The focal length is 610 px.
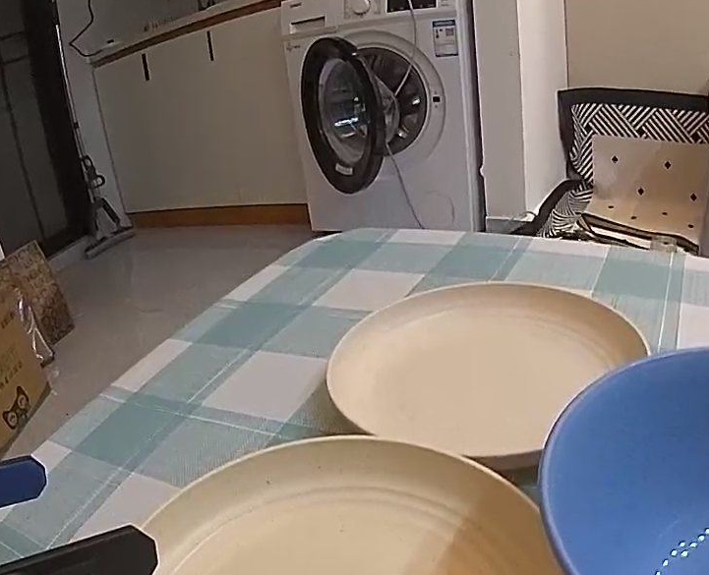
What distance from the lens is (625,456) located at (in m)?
0.21

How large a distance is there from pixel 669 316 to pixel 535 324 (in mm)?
110

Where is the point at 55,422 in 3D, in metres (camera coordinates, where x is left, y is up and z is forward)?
(0.761, -0.286, 1.357)

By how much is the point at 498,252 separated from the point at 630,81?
1.70m

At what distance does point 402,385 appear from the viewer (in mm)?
386

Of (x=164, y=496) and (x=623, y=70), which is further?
(x=623, y=70)

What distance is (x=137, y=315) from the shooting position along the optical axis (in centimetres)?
185.0

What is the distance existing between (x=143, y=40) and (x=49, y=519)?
2.46 meters

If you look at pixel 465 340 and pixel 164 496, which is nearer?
pixel 164 496

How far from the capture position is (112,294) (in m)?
2.09

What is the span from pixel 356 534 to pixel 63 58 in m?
2.82

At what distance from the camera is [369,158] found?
1.62m

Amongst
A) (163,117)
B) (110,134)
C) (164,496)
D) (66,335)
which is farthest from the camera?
(110,134)

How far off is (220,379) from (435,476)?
0.23 meters

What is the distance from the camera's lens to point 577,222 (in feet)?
6.16

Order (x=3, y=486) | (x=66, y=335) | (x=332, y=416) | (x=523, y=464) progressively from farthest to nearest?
(x=66, y=335) → (x=332, y=416) → (x=523, y=464) → (x=3, y=486)

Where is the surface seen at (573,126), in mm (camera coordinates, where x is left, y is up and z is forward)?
(-752, 614, 2033)

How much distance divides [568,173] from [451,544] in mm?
2084

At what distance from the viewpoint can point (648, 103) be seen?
6.133 feet

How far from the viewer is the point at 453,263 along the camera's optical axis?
562mm

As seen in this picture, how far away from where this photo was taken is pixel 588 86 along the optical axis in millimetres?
1984

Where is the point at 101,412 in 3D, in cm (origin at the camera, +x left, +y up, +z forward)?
(19.9, -8.5, 43.4)

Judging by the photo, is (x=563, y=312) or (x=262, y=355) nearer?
(x=563, y=312)
